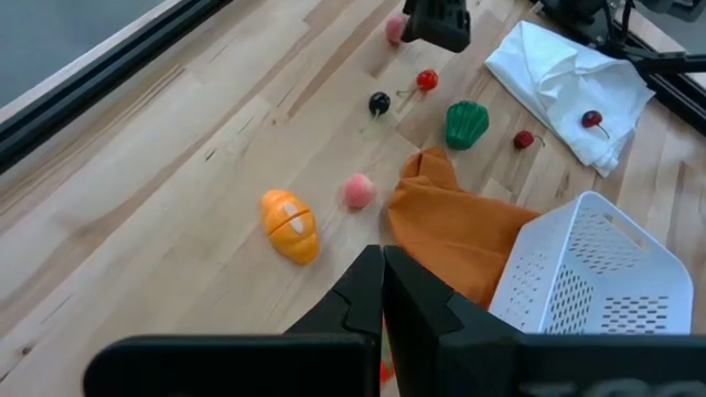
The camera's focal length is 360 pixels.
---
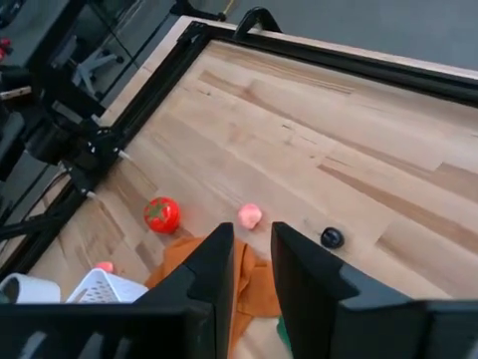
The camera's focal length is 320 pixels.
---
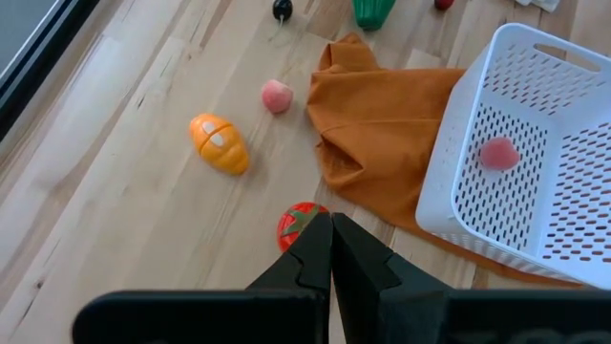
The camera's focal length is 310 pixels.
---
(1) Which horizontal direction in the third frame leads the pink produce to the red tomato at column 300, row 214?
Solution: Left.
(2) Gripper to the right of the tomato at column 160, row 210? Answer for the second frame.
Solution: Yes.
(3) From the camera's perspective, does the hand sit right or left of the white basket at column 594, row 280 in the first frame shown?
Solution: Left.
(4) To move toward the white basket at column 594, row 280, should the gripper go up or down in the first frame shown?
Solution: Down.
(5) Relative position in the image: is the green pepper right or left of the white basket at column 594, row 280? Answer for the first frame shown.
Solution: Left.
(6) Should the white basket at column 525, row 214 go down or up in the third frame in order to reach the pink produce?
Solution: Up.
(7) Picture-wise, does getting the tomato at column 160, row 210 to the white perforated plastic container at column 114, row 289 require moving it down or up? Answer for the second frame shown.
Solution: Down.
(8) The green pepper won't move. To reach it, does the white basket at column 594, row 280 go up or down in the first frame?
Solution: Up.
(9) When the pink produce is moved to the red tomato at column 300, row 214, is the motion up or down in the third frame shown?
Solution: Down.
